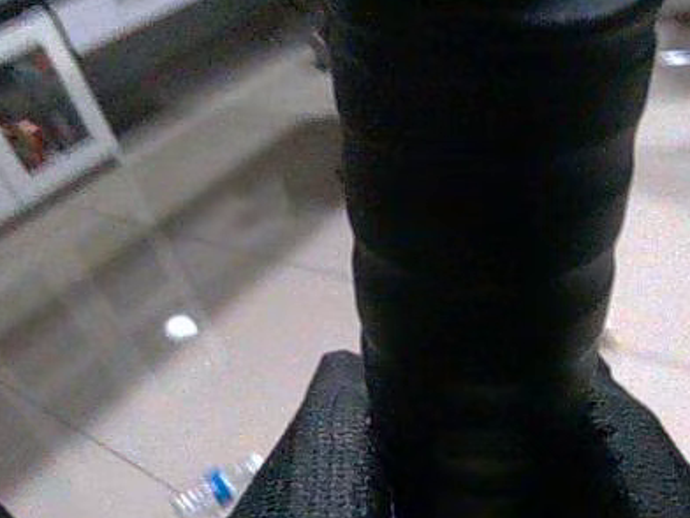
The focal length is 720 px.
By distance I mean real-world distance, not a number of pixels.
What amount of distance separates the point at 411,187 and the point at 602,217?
0.017 m

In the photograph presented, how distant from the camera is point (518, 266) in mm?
59

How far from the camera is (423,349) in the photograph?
6.4 cm

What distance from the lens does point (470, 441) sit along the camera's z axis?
0.223ft

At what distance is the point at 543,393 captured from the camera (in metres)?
0.065

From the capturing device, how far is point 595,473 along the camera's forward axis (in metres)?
0.069

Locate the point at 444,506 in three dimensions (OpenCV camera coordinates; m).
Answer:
(0.011, 0.027, 0.074)

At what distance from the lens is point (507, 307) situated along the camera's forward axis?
6.0cm

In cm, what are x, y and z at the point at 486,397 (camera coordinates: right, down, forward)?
(1.3, 1.3, 6.5)

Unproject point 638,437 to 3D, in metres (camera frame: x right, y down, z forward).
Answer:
(0.031, 0.019, 0.071)

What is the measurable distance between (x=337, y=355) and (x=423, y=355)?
31 mm

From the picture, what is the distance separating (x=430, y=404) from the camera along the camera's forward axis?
6.7cm

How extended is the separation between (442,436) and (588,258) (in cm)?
2.2

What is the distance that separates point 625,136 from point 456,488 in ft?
0.126

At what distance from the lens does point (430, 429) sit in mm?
69

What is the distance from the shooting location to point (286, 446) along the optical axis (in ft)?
0.240

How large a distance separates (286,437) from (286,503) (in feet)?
0.040

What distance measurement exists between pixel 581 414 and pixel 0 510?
117.0 cm
